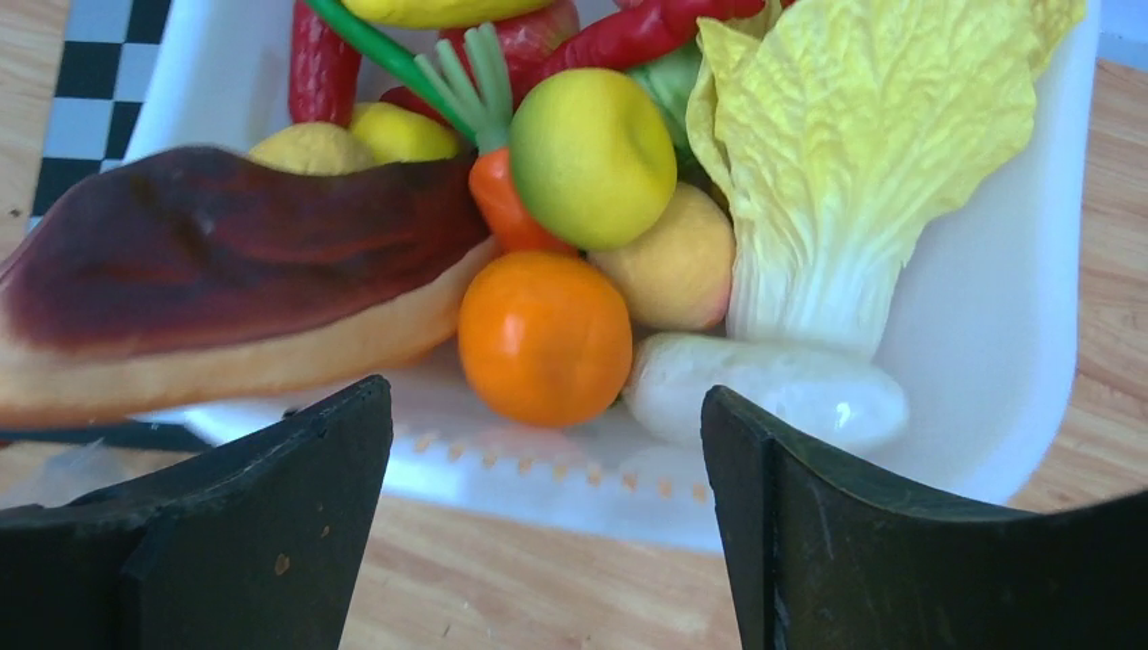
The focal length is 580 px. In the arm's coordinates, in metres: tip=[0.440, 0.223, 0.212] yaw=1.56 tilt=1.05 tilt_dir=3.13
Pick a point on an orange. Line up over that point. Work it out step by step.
Orange: at (543, 318)
Spot straight below the gripper: (556, 403)
Gap right in the image: about -0.005 m
Gap up in the image: about 0.033 m
Image right, in the arm's axes = (cos(yaw), sin(yaw)) = (cos(1.56), sin(1.56)) = (0.011, 1.000)
Image up, in the arm's axes = (-sin(yaw), cos(yaw)) = (-1.000, 0.011)
Move = gap right * image right + gap up * image up = -0.005 * (0.011, 1.000) + 0.033 * (-1.000, 0.011) = (-0.033, -0.005) m
Target = tip + move = (0.440, 0.223) + (-0.033, -0.005) = (0.407, 0.218) m
Distance to move = sqrt((-0.033)^2 + (-0.005)^2) = 0.033 m
Already lined up (within 0.02 m)? 0.033 >= 0.02, so no
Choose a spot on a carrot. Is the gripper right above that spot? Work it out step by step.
Carrot: at (520, 236)
Spot straight below the gripper: (556, 403)
Gap right in the image: about -0.017 m
Gap up in the image: about 0.075 m
Image right, in the arm's axes = (cos(yaw), sin(yaw)) = (cos(1.56), sin(1.56)) = (0.011, 1.000)
Image up, in the arm's axes = (-sin(yaw), cos(yaw)) = (-1.000, 0.011)
Move = gap right * image right + gap up * image up = -0.017 * (0.011, 1.000) + 0.075 * (-1.000, 0.011) = (-0.075, -0.016) m
Target = tip + move = (0.440, 0.223) + (-0.075, -0.016) = (0.365, 0.207) m
Distance to move = sqrt((-0.075)^2 + (-0.016)^2) = 0.077 m
Lined up (within 0.02 m)? 0.077 >= 0.02, so no
